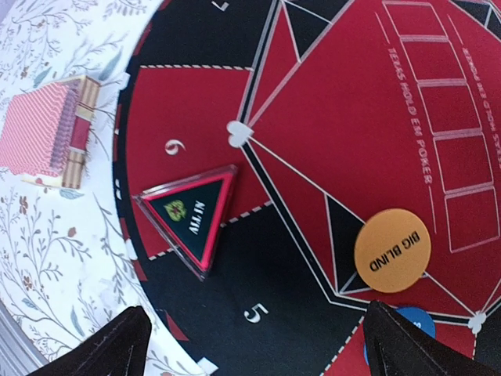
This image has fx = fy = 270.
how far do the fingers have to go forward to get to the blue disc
1.9 cm forward.

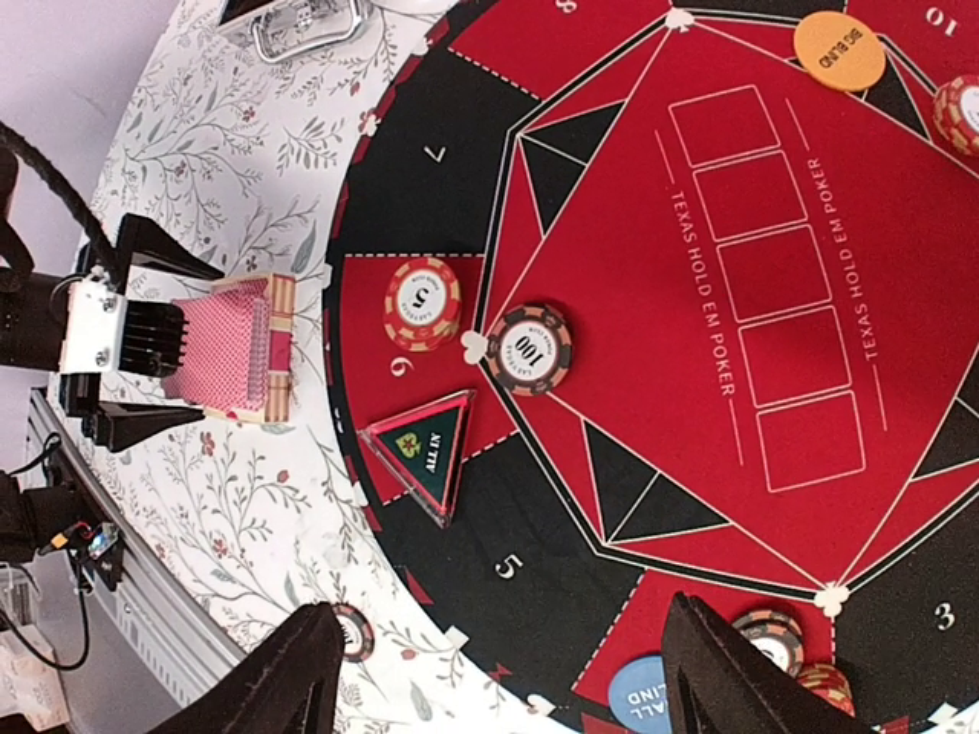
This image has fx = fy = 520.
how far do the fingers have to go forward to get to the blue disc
6.2 cm forward.

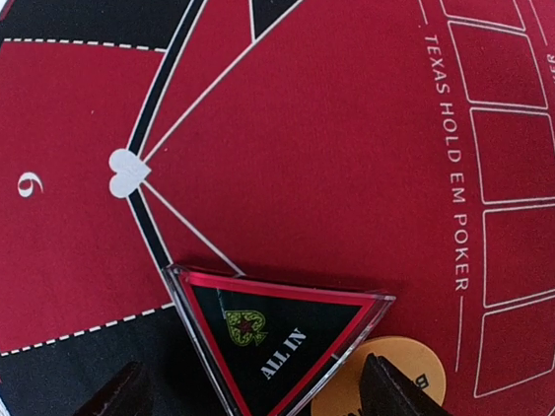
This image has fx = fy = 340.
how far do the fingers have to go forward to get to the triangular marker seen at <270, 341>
0.9 cm forward.

